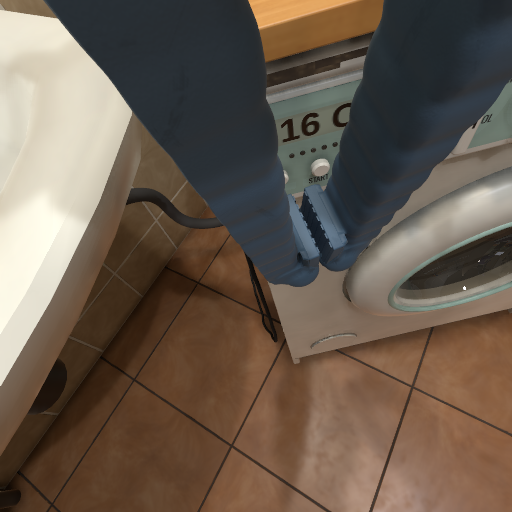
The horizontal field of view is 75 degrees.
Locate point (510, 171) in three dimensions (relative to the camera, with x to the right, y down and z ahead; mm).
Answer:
(252, -84, 331)

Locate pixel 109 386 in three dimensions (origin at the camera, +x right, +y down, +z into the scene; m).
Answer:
(-0.427, 0.381, 0.975)

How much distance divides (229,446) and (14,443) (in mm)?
553

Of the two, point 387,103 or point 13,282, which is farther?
point 13,282

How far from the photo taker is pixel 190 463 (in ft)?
2.77

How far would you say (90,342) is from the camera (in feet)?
3.17

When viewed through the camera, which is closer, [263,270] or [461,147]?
[263,270]

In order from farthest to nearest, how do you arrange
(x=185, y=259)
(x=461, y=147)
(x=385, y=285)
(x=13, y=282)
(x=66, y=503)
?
(x=185, y=259) > (x=66, y=503) > (x=385, y=285) > (x=461, y=147) > (x=13, y=282)

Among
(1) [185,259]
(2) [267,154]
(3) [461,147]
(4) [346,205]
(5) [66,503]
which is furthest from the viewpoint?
(1) [185,259]

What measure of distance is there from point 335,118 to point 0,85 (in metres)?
0.26

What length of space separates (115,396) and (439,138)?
106.8cm

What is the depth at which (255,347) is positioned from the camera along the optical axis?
3.149ft

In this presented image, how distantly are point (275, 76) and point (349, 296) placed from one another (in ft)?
1.25

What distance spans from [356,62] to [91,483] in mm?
1077

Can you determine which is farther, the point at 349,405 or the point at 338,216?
the point at 349,405

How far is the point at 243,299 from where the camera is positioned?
103.9 cm

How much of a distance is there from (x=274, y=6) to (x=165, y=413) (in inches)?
37.92

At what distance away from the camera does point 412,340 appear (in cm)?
89.9

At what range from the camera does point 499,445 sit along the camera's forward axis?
75.9cm

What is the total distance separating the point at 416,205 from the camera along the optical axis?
353mm

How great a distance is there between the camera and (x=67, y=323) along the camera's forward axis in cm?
15.4

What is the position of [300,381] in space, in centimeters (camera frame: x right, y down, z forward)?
(11.9, 33.6, 89.5)

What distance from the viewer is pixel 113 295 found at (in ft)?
3.21
